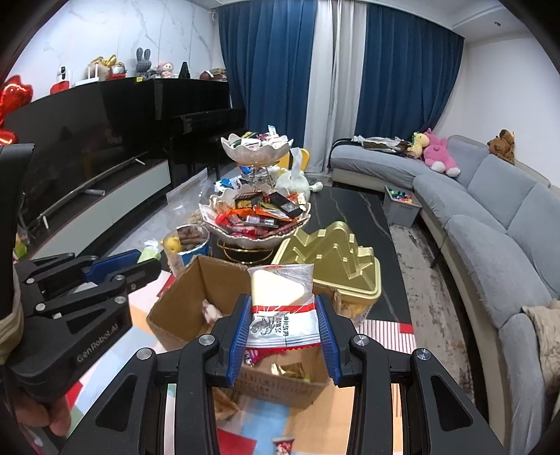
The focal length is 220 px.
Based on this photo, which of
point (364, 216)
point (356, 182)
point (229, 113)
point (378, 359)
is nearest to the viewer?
point (378, 359)

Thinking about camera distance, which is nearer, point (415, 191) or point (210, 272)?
point (210, 272)

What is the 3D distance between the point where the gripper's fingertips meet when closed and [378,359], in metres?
0.076

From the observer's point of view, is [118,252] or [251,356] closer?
[251,356]

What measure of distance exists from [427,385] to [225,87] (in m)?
2.966

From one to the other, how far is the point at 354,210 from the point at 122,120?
1749 millimetres

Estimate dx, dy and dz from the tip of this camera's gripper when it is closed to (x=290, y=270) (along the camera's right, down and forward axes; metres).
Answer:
(0.003, -0.018, 0.004)

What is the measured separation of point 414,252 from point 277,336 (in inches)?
57.73

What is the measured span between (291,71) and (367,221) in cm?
212.4

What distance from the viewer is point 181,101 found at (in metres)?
1.546

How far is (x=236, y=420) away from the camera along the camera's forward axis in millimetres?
246

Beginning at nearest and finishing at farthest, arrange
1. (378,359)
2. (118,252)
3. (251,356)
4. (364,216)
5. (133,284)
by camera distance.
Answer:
(378,359), (133,284), (251,356), (364,216), (118,252)

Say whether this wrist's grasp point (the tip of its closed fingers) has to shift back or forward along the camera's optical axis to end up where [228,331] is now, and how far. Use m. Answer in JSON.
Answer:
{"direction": "back", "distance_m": 0.051}

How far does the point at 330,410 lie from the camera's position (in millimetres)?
266

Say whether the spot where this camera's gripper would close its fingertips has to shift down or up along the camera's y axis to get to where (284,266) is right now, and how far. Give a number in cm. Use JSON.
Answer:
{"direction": "up", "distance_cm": 2.0}

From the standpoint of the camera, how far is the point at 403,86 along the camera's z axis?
1.692 meters

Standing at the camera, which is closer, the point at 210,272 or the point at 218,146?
the point at 210,272

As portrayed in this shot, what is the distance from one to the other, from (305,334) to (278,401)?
251 millimetres

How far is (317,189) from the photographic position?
0.913m

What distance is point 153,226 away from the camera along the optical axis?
1.391 metres

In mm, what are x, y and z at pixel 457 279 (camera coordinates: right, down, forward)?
(894, 198, 826)

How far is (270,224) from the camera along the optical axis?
489 mm

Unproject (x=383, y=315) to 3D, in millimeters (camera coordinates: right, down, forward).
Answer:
(225, 167, 427)

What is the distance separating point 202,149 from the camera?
1822mm

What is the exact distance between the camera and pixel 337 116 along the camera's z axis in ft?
7.046

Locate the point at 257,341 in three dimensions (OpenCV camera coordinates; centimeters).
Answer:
(-1.3, 5.1, 10.2)

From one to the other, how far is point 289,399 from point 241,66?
290.9cm
